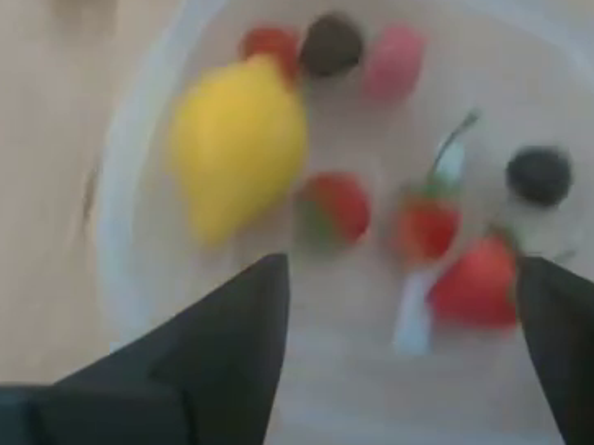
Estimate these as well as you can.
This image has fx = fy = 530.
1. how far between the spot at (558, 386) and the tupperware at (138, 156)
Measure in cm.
Taking depth into account, the spot at (558, 386) and the tupperware at (138, 156) are 16.7 centimetres apart.
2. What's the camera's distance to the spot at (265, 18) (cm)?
The distance between the lens and the spot at (265, 18) is 23.5 centimetres.
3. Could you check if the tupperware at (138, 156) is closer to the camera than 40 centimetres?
yes
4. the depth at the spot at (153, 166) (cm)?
The camera depth at the spot at (153, 166) is 20.5 centimetres.
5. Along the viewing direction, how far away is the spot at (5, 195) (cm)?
The spot at (5, 195) sits 19.8 centimetres from the camera.
